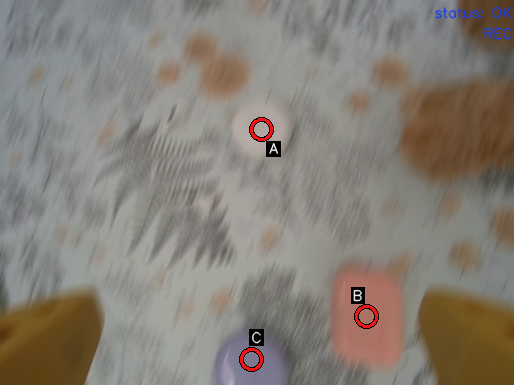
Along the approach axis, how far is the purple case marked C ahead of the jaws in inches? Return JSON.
{"result_in": 2.7}
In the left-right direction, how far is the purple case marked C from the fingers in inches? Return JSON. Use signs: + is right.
{"right_in": -0.2}
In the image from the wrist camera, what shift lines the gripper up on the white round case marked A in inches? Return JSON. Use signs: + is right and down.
{"right_in": 0.1, "down_in": -0.3}
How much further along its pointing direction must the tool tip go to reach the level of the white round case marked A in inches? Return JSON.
{"result_in": 6.8}
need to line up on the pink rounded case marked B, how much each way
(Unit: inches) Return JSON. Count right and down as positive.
{"right_in": 2.7, "down_in": 3.4}
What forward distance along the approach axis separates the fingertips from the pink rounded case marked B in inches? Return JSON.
{"result_in": 2.9}
